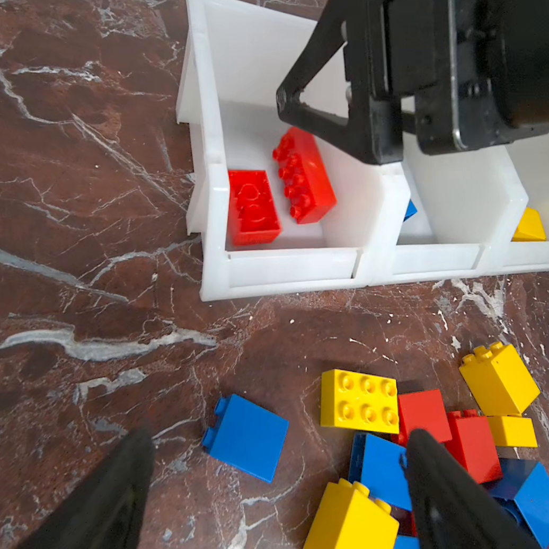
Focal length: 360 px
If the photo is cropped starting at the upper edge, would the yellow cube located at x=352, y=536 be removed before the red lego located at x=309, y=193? No.
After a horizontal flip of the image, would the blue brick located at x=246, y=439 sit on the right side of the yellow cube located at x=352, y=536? Yes.
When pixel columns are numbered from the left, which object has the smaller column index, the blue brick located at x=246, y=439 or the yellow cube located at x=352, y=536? The blue brick.
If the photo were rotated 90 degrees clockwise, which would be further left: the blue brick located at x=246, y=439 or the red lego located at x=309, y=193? The blue brick.
